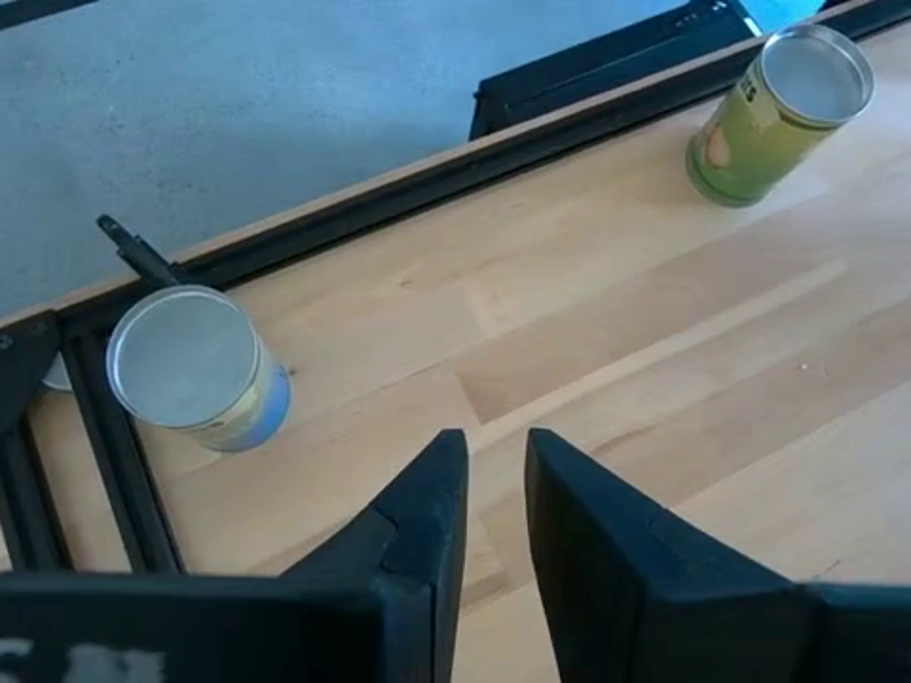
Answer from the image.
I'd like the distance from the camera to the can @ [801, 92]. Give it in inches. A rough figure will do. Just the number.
14

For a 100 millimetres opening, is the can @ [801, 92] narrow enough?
yes

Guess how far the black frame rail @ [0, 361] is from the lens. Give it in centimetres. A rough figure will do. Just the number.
35

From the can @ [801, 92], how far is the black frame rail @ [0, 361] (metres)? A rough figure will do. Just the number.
0.49

